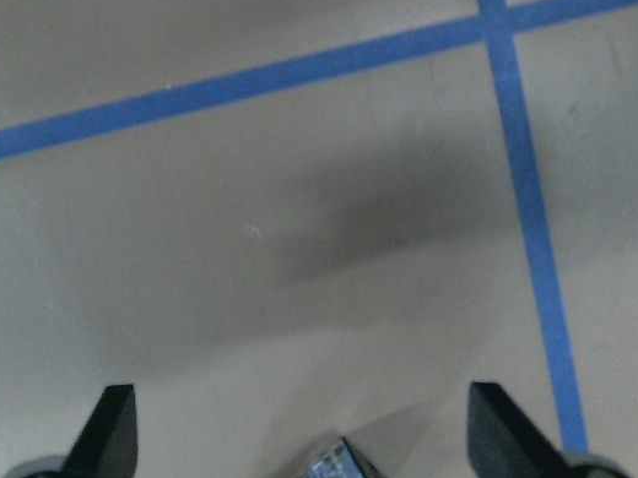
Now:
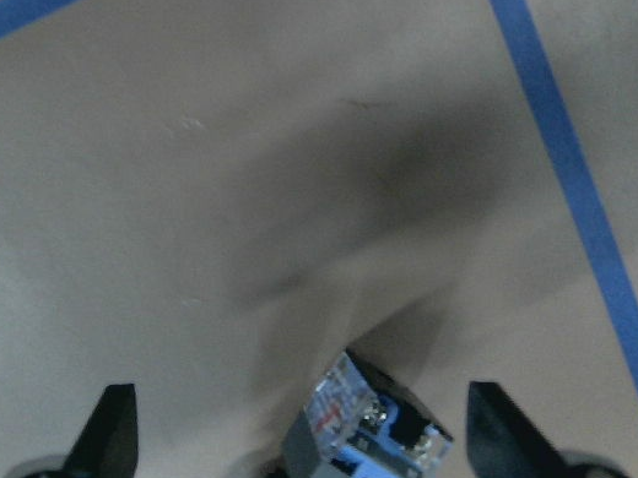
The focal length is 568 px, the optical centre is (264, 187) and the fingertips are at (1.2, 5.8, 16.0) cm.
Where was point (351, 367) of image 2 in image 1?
[346, 454]
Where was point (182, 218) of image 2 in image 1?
[227, 305]
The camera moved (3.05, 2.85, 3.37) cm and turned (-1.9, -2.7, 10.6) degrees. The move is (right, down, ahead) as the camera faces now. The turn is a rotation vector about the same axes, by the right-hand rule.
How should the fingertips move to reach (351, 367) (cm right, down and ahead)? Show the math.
In image 1: (346, 454)
Lens distortion: small
Without the rotation = (346, 454) rotated by (1.9, 2.7, -10.6) degrees = (418, 412)
Shift in x = 418 - 351 = 67 px
Pixels from centre = 418 - 264 = 154 px
Depth = (focal length * move right - pixels from centre * move ahead) / shift = (568 * 3.05 - 154 * 3.37) / 67 = (1732.4 - 518.98) / 67 = 1213.42 / 67 = 18.1 cm
Right of the camera = (x - centre x) * depth / focal length = (351 - 264) * 18.1 / 568 = 2.8 cm
Down from the camera = (y - centre y) * depth / focal length = (367 - 187) * 18.1 / 568 = 5.7 cm
From the fingertips = (right, down, depth) - fingertips = (2.8, 5.7, 18.1) - (1.2, 5.8, 16.0) = (1.6, -0.1, 2.1) cm
Between the fingers? no
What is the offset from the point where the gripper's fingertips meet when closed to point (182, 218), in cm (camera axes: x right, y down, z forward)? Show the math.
In image 1: (227, 305)
Lens distortion: small
Without the rotation = (227, 305) rotated by (1.9, 2.7, -10.6) degrees = (274, 288)
Shift in x = 274 - 182 = 92 px
Pixels from centre = 274 - 264 = 10 px
Depth = (focal length * move right - pixels from centre * move ahead) / shift = (568 * 3.05 - 10 * 3.37) / 92 = (1732.4 - 33.7) / 92 = 1698.7 / 92 = 18.5 cm
Right of the camera = (x - centre x) * depth / focal length = (182 - 264) * 18.5 / 568 = -2.7 cm
Down from the camera = (y - centre y) * depth / focal length = (218 - 187) * 18.5 / 568 = 1.0 cm
From the fingertips = (right, down, depth) - fingertips = (-2.7, 1.0, 18.5) - (1.2, 5.8, 16.0) = (-3.9, -4.8, 2.5) cm
Between the fingers? no
